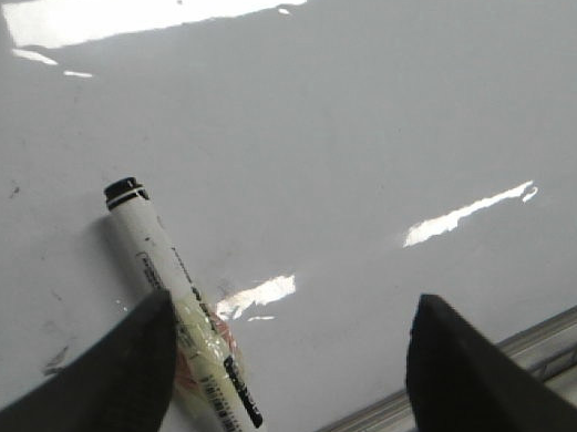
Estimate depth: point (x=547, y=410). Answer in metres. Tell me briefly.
From the viewpoint of this photo, point (x=547, y=410) is 0.076 metres away.
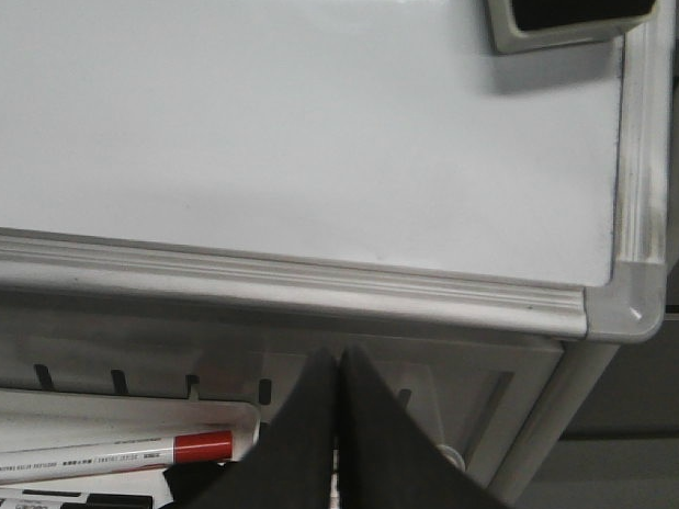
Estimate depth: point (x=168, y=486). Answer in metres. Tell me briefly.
From the viewpoint of this photo, point (x=168, y=486) is 0.289 metres away.
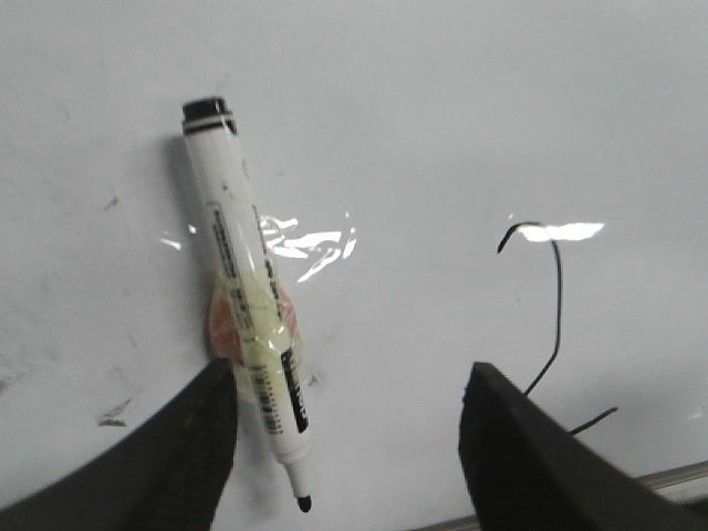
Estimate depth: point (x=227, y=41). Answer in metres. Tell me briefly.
From the viewpoint of this photo, point (x=227, y=41) is 0.180 metres away.
